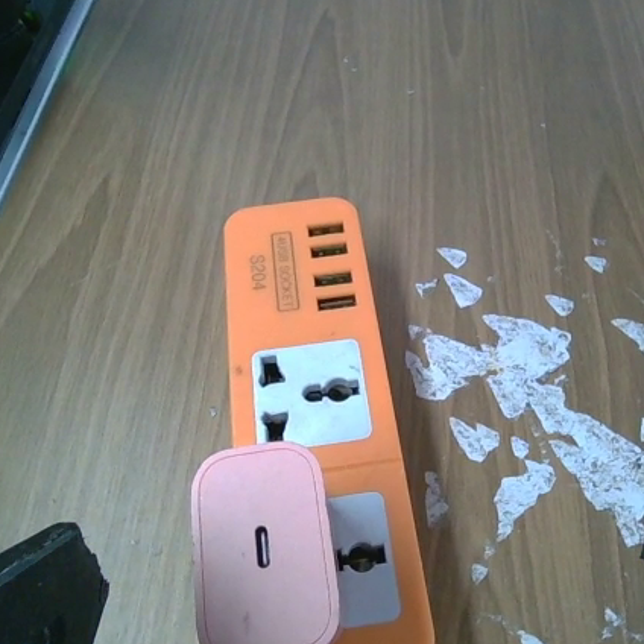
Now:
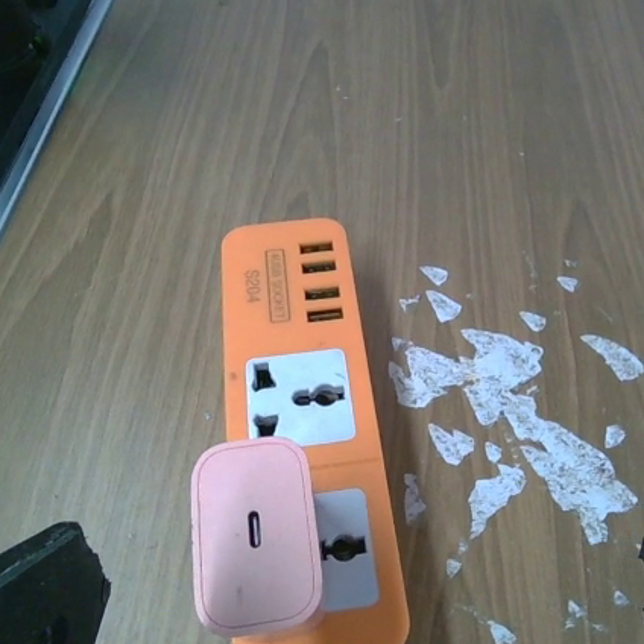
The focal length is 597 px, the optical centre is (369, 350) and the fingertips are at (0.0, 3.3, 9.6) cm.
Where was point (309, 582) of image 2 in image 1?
[323, 608]
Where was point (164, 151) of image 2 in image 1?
[163, 129]
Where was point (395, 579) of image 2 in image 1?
[418, 592]
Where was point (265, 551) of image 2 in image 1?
[274, 572]
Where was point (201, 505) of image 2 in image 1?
[202, 520]
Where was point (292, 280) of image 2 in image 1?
[300, 265]
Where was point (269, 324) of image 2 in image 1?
[277, 313]
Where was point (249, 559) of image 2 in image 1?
[257, 581]
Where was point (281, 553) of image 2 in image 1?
[292, 574]
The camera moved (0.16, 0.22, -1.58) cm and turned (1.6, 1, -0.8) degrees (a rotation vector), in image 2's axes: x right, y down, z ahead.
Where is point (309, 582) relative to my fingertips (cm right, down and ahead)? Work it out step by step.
In image 1: (323, 608)
Lens distortion: small
With the camera's turn undone = (323, 608) rotated by (-1.6, -1, 0.8) degrees = (308, 628)
Disparity in y = 628 - 582 = 46 px
Pixels from centre = 628 - 350 = 278 px
Depth = (focal length × move down - pixels from centre × move ahead) / disparity = (597 × 0.22 - 278 × (-1.58)) / 46 = (131.34 - (-439.24)) / 46 = 570.58 / 46 = 12.4 cm
Right of the camera = (x - centre x) × depth / focal length = (309 - 369) × 12.4 / 597 = -1.2 cm
Down from the camera = (y - centre y) × depth / focal length = (582 - 350) × 12.4 / 597 = 4.8 cm
Offset = (right, down, depth) - fingertips = (-1.2, 4.8, 12.4) - (0.0, 3.3, 9.6) = (-1.2, 1.5, 2.8) cm
Between the fingers? no
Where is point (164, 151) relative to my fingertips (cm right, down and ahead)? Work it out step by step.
In image 1: (163, 129)
Lens distortion: small
With the camera's turn undone = (163, 129) rotated by (-1.6, -1, 0.8) degrees = (156, 144)
Disparity in x = 156 - 164 = -8 px, too small to triangulate
Depth ≈ 29.9 cm
Right of the camera ≈ -10.4 cm
Down from the camera ≈ -10.1 cm
Offset = (right, down, depth) - fingertips = (-10.4, -10.1, 29.9) - (0.0, 3.3, 9.6) = (-10.4, -13.4, 20.3) cm
Between the fingers? no
